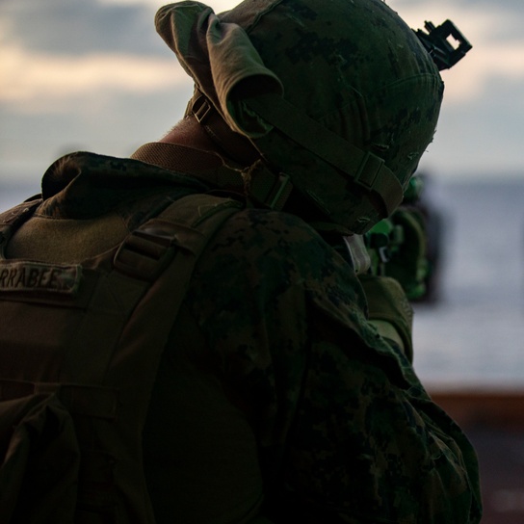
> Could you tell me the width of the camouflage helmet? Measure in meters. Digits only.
0.28
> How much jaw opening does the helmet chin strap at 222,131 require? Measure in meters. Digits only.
0.02
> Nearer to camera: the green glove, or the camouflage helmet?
camouflage helmet
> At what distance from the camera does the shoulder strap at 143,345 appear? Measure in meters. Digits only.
1.55
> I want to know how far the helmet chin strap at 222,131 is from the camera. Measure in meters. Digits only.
1.71
